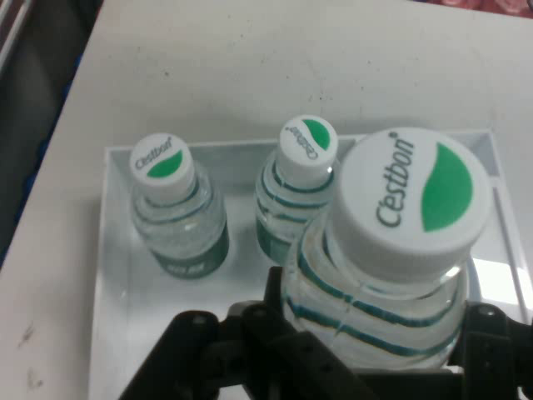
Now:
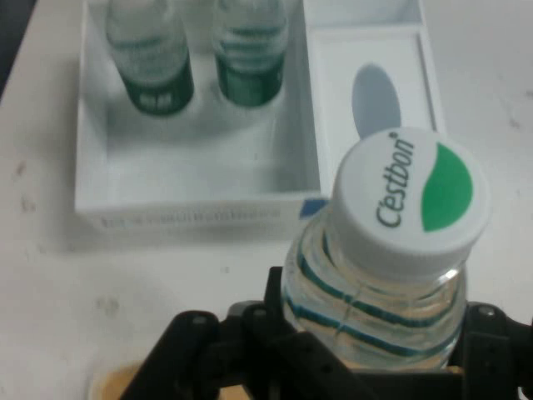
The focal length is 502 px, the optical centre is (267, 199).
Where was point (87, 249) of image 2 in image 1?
out of view
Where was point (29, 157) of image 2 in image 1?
[39, 319]
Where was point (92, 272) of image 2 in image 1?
out of view
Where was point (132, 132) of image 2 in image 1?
[157, 288]
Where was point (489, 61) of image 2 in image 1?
out of view
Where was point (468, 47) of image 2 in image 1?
out of view
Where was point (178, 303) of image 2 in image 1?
out of view
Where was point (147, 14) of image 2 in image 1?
[183, 202]
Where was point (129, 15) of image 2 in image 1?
[161, 205]
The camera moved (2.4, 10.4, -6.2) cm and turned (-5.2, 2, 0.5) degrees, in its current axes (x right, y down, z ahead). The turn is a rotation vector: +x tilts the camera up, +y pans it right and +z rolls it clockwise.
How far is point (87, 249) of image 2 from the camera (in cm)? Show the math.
Same point in image 1: out of view, so can't triangulate
Estimated depth ≈ 46.1 cm
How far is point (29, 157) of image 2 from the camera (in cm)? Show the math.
Same point in image 1: (39, 319)
Lens distortion: small
With the camera's turn undone = (39, 319) rotated by (5.2, -2, -0.5) degrees = (23, 275)
Disparity in y = 275 − 157 = 118 px
Pixels from centre = 275 − 199 = 76 px
Depth = (focal length × move down − pixels from centre × move ahead) ÷ disparity = (502 × 10.4 − 76 × (-6.2)) ÷ 118 = (5220.8 − (-471.2)) ÷ 118 = 5692 ÷ 118 = 48.2 cm
